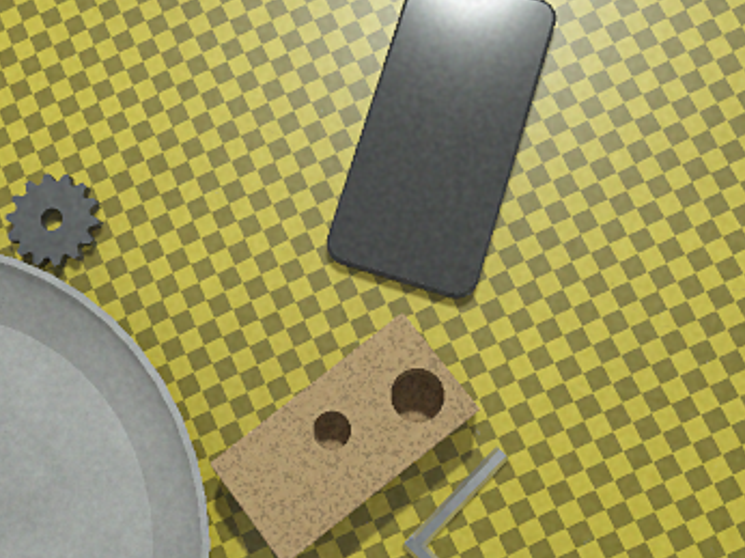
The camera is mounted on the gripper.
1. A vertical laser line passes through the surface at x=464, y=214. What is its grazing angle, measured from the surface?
90°
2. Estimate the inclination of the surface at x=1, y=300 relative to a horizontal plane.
36°
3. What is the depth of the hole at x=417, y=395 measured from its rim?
3.0 cm
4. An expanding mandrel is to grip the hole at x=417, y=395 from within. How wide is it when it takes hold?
2.3 cm
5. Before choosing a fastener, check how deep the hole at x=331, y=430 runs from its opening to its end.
2.0 cm
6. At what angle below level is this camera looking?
81°
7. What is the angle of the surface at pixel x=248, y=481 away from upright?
90°
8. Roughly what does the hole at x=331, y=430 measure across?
1.6 cm
